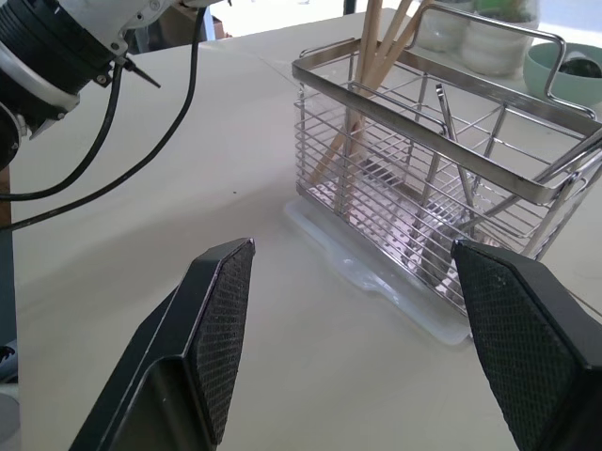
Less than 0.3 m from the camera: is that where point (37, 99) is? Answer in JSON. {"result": true}
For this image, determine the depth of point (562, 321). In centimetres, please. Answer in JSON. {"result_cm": 6.1}
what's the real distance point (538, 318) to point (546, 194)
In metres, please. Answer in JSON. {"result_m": 0.147}
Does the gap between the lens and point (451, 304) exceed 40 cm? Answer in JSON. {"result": false}
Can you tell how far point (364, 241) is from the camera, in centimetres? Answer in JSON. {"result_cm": 33.3}
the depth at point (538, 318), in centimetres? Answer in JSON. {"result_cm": 6.4}
